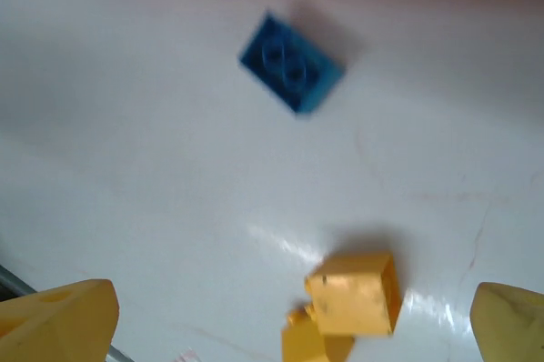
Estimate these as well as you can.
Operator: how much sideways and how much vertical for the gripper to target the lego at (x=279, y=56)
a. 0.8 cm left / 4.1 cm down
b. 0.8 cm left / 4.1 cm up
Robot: b. 0.8 cm left / 4.1 cm up
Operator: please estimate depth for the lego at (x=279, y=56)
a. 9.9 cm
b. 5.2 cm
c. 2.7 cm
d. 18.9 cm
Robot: d. 18.9 cm
